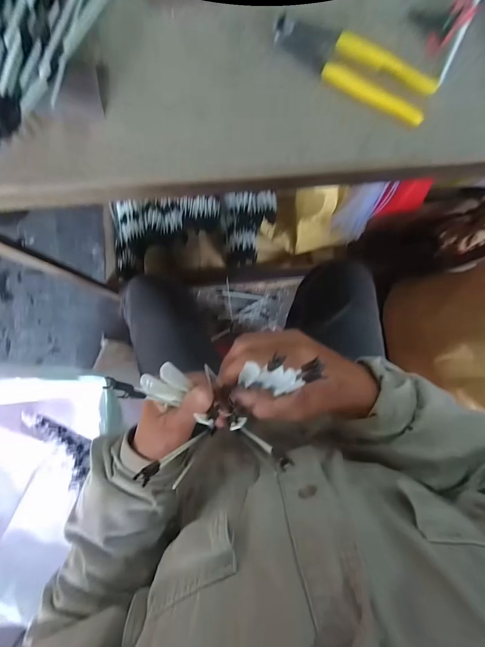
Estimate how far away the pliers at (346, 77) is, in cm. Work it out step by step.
Opposite edges: (274, 32), (423, 113)
Real size across the line of sight ≈ 16.2 cm
Size in pixels = √((423 - 274)² + (113 - 32)²) = 170 px
Focal length ≈ 310 px
Depth = focal length × real size / size in pixels = 310 × 16.2 / 170 = 29.5 cm
